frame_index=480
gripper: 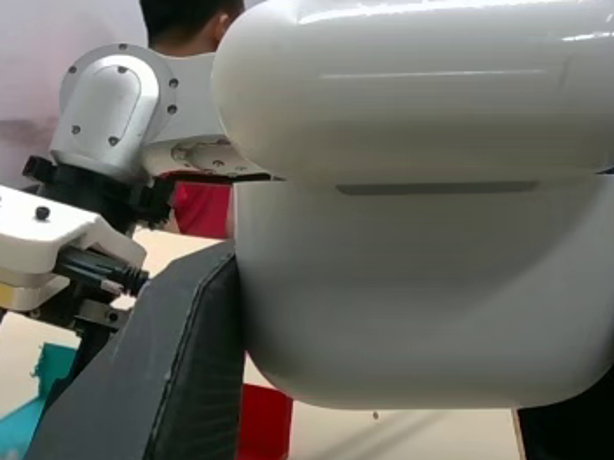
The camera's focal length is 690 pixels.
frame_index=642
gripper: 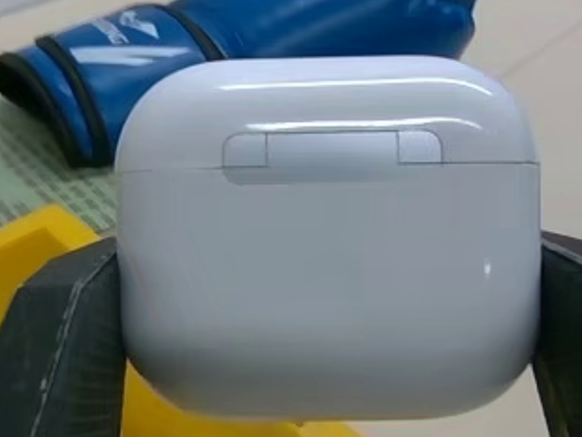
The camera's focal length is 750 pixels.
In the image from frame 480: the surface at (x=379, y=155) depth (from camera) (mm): 75
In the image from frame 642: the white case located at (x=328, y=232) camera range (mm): 87
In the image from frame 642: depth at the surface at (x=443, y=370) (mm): 88
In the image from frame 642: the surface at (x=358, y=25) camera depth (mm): 399
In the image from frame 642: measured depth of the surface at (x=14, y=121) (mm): 397
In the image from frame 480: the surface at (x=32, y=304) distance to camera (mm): 259
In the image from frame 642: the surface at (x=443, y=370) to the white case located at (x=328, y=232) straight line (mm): 21
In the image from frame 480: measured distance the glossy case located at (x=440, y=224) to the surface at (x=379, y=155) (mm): 13
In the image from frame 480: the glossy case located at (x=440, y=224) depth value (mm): 83
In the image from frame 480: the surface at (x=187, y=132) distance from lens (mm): 322
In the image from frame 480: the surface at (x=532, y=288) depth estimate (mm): 82
